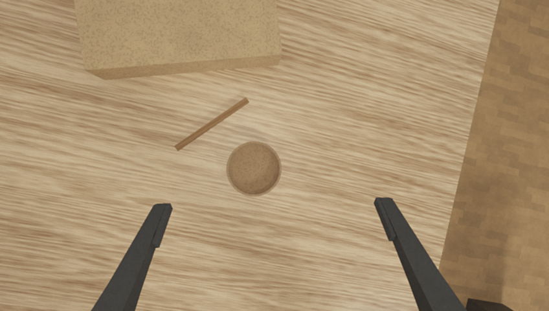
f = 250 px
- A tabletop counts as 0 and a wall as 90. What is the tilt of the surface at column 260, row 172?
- 0°.
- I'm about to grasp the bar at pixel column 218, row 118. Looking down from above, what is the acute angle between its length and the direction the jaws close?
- 34°.
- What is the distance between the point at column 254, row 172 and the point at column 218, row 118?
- 0.090 m.
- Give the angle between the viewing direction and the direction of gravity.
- 7°.
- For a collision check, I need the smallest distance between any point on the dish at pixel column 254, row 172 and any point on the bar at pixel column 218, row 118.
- 0.043 m.
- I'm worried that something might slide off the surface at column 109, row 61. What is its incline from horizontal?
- 0°.
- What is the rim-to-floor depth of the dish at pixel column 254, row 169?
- 0.011 m.
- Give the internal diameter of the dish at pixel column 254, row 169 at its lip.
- 0.071 m.
